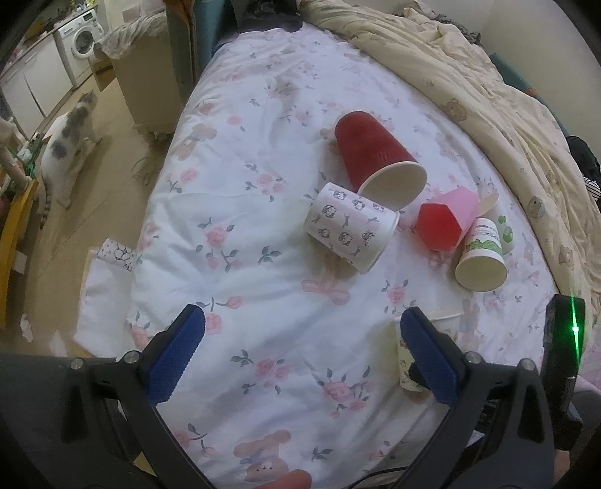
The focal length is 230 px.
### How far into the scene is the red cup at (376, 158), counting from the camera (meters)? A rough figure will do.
around 0.21 m

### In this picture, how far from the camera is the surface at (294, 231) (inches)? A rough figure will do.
around 9 in

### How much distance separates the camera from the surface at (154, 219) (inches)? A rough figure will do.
around 8 in

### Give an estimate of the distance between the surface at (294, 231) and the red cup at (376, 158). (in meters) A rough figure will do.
around 0.11 m

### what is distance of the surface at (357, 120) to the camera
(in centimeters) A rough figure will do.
around 25 cm

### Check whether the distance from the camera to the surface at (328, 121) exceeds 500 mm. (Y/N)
N

